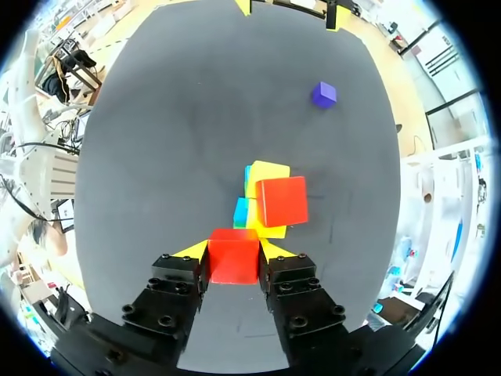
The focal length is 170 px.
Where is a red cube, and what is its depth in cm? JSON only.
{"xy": [282, 203], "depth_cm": 10.0}
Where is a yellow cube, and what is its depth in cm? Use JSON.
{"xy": [261, 170], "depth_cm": 13.0}
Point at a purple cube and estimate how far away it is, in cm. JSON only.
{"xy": [324, 97], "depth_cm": 20.9}
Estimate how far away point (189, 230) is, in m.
0.21
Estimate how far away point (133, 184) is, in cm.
20.8
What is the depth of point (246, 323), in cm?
20.4
